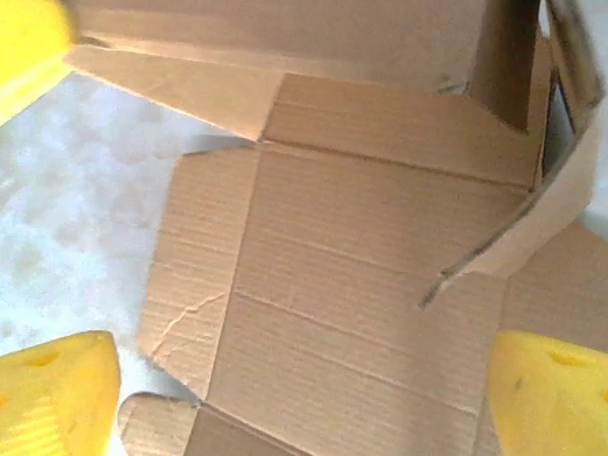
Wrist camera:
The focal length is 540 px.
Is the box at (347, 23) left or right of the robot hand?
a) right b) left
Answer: a
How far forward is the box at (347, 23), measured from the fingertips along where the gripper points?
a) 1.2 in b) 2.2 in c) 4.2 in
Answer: b
